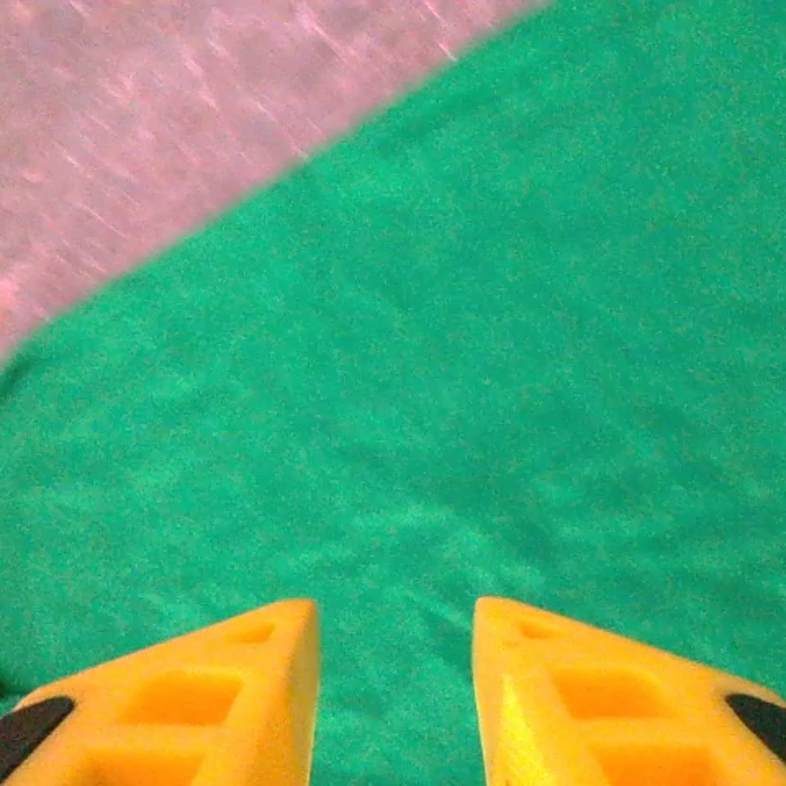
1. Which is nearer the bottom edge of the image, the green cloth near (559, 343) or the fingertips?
The fingertips
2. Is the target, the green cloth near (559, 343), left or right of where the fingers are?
Right
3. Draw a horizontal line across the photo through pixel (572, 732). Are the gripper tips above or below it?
Above
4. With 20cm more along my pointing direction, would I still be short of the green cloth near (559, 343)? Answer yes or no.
No
